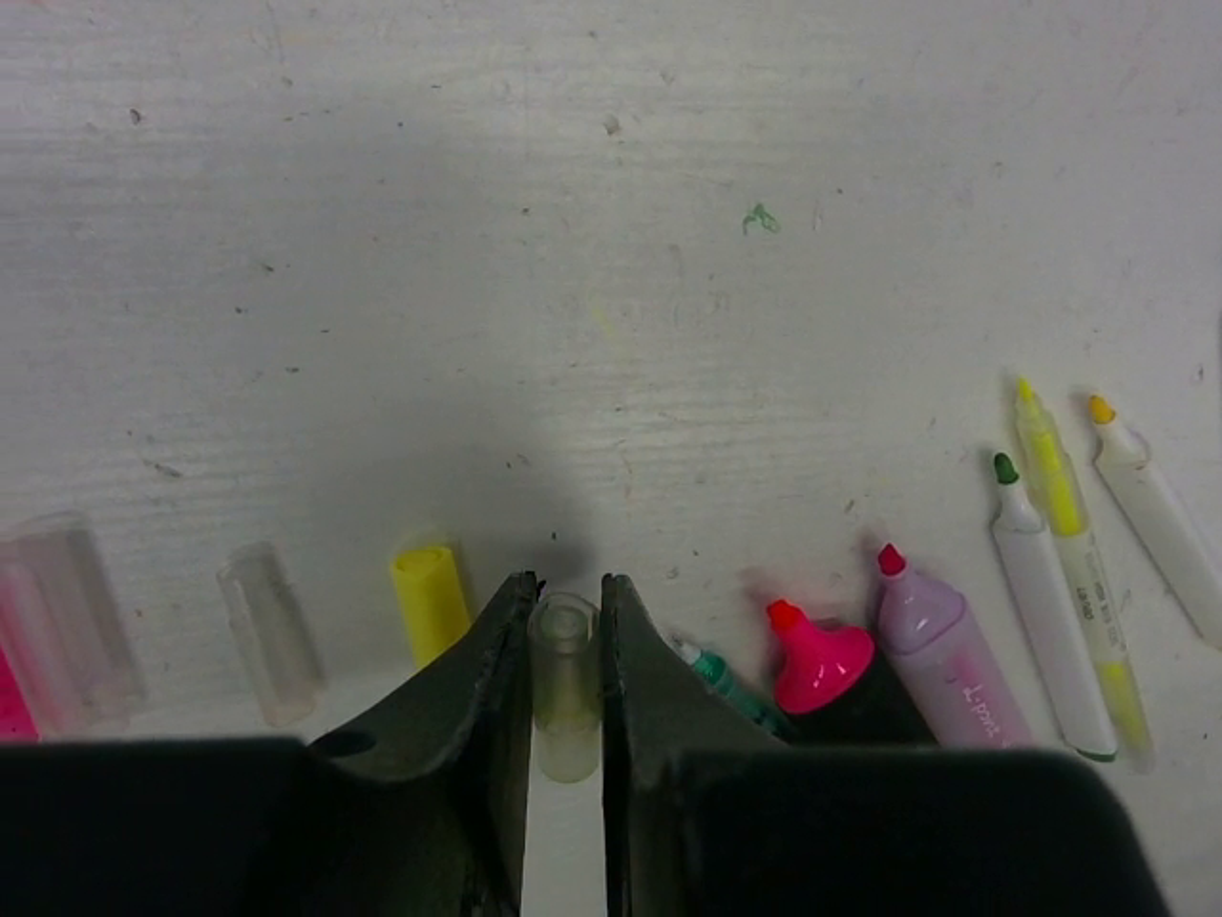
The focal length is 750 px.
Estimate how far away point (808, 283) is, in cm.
15.1
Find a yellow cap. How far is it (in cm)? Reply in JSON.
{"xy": [434, 612], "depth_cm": 14.9}
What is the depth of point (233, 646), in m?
0.145
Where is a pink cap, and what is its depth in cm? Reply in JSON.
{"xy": [825, 660], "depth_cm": 16.9}
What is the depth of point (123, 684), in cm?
14.2
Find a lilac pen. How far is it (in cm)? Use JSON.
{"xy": [930, 639], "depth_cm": 17.6}
